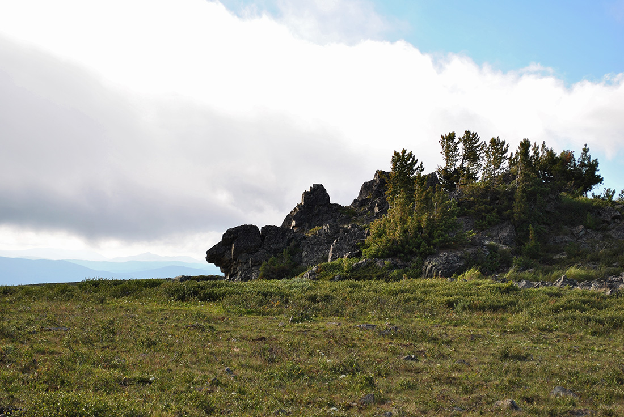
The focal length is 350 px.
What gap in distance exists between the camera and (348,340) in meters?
13.7

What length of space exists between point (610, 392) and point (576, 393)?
0.88m

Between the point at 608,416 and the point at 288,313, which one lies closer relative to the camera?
the point at 608,416

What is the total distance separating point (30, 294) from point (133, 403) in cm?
2149

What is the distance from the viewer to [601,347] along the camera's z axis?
13422mm

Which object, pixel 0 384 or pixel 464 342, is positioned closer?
pixel 0 384

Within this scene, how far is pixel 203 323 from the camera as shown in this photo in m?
16.2

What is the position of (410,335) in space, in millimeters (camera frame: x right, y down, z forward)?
(4065, 5260, 14383)

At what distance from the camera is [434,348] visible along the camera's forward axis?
507 inches

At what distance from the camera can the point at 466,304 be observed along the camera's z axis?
65.0 ft

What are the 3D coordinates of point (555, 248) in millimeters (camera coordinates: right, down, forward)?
(25458, 4189, 36469)

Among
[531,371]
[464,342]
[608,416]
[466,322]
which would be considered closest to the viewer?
[608,416]

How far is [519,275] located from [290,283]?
18.2m

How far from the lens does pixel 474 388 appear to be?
9328 mm

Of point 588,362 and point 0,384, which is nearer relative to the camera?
point 0,384

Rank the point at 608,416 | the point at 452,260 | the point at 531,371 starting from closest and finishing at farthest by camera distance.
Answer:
the point at 608,416 → the point at 531,371 → the point at 452,260

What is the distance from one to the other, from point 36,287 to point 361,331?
2393 cm

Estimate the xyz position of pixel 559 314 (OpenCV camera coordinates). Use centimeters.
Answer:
(1236, 532, 1742)

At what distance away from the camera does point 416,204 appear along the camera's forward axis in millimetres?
37094

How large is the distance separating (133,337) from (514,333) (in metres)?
15.8

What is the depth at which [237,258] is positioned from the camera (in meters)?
43.2

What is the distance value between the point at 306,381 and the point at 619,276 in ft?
92.5

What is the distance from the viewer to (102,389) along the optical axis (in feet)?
27.0
